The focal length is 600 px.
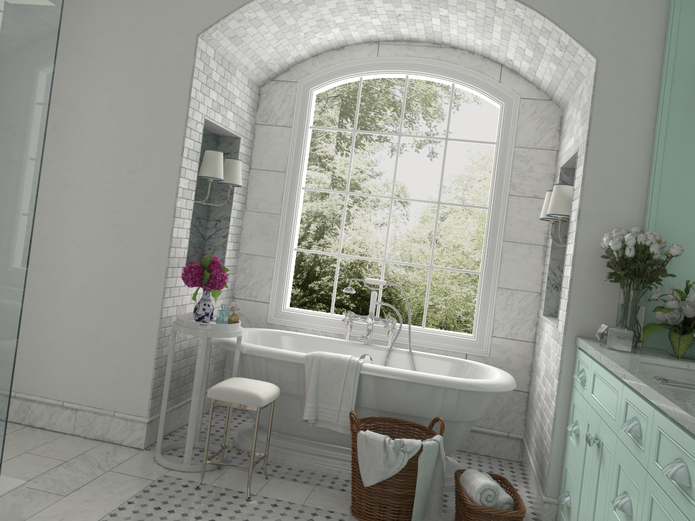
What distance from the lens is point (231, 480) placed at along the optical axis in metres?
3.62

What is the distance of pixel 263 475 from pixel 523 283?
2384 millimetres

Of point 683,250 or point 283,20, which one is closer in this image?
point 683,250

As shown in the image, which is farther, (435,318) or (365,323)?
(435,318)

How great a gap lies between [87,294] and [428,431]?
7.91 ft

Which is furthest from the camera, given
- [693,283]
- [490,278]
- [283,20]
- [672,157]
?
[490,278]

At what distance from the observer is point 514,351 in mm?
4666

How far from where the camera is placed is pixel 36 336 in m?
4.11

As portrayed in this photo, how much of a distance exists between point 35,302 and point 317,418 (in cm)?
210

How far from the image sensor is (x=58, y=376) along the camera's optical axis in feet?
13.4

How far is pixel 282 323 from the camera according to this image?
5.03 meters

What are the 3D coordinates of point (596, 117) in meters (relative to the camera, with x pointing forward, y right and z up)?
(3.47, 1.44, 0.68)

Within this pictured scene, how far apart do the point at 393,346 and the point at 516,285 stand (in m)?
1.08

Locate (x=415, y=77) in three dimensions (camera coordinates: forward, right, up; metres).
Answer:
(4.98, 0.56, 1.31)

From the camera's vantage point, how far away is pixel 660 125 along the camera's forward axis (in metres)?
3.35

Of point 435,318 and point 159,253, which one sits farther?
point 435,318

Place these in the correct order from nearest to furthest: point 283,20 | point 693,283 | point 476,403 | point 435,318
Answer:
point 693,283 < point 476,403 < point 283,20 < point 435,318

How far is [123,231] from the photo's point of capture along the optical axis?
402 cm

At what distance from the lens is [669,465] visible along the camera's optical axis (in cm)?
175

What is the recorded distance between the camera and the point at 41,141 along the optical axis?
9.10ft

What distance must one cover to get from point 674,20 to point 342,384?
2854 mm

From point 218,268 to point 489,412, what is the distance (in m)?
2.39

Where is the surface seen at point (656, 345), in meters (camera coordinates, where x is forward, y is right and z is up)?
(3.31, 1.70, -0.61)
